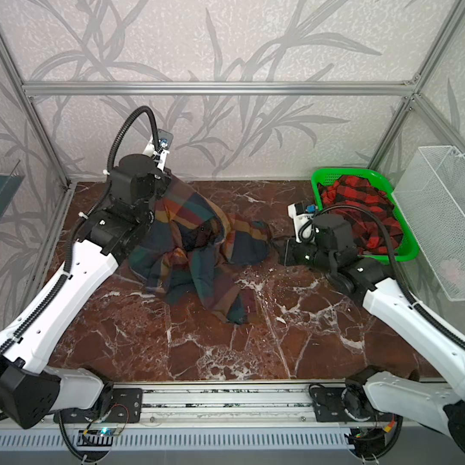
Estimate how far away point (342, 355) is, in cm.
84.2
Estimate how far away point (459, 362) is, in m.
0.43
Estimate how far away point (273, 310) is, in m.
0.91
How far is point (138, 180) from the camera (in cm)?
49.4
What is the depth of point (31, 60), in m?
0.92
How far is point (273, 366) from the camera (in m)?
0.82
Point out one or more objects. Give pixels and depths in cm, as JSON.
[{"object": "white wire mesh basket", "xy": [462, 245], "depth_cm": 80.7}, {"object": "pink object in basket", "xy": [451, 270], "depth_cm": 75.6}]
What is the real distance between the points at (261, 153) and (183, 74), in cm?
42.2
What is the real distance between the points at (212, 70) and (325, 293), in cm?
75.4
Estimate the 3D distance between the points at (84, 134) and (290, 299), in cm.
88.6
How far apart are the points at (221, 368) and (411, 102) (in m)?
0.97
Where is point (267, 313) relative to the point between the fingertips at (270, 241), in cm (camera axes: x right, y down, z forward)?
1.3, 21.8, 10.2
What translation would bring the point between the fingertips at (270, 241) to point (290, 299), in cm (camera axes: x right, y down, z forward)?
8.8, 18.7, 13.4
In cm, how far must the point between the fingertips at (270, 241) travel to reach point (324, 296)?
29.2
